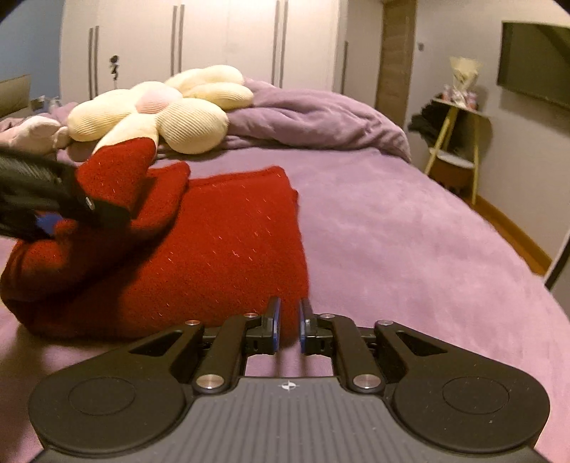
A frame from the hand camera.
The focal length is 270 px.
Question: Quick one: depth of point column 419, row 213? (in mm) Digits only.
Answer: 352

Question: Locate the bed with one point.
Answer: column 410, row 228

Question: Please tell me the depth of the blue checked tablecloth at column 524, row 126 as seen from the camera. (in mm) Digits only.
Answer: Blue checked tablecloth not found.

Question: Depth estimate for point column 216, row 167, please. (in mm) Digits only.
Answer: 501

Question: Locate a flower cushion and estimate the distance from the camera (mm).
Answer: column 157, row 110, 573 mm

